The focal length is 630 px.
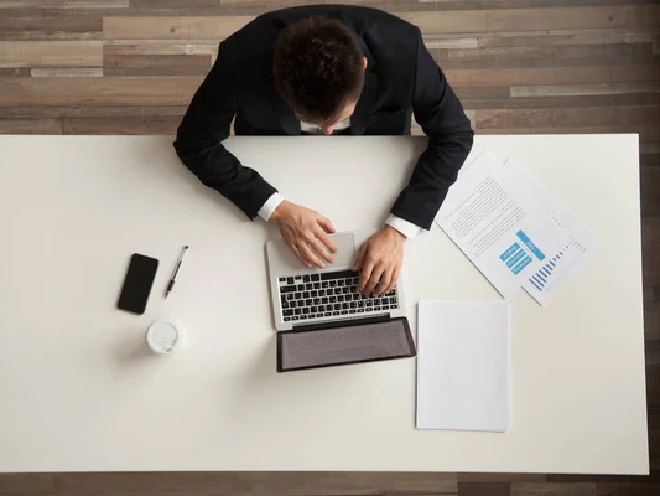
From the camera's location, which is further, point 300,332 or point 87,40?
point 87,40

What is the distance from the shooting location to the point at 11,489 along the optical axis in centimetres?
201

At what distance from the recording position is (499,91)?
214cm

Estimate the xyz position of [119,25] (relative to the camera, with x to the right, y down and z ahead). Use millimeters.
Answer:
(-720, -760, 2137)

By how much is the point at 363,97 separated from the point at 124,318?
0.67 m

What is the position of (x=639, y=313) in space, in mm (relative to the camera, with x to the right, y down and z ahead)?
(646, 136, 1331)

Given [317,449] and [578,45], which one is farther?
[578,45]

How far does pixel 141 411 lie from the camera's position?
51.0 inches

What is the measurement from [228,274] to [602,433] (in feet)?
2.75

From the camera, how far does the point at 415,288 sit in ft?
4.37

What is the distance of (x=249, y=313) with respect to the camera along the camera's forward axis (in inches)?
51.9

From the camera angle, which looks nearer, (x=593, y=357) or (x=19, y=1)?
(x=593, y=357)

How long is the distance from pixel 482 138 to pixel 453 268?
0.29 meters

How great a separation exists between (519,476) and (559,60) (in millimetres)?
1379

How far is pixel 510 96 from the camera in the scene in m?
2.14

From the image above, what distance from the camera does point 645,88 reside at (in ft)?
7.06

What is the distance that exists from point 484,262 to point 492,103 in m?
0.98

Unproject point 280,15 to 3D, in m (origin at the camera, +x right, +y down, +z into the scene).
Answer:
(-0.10, -0.45, 1.21)

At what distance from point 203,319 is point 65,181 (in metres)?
0.42

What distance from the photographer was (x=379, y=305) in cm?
132

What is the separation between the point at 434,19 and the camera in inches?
84.4
